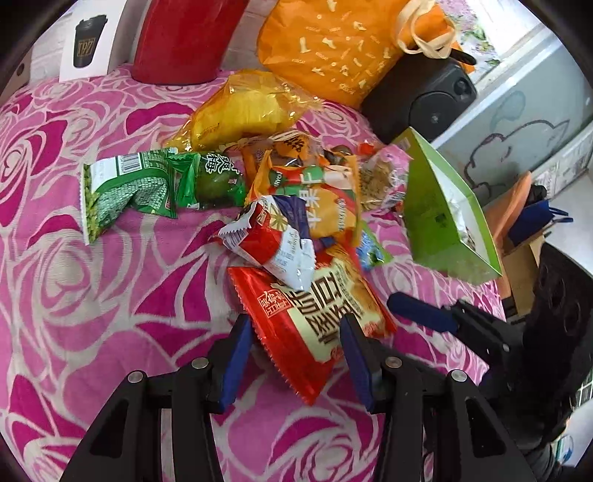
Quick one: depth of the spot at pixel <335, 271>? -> 0.150 m.
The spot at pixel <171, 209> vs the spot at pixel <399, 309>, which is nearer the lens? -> The spot at pixel <171, 209>.
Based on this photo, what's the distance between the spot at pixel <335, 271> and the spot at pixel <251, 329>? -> 0.067 m.
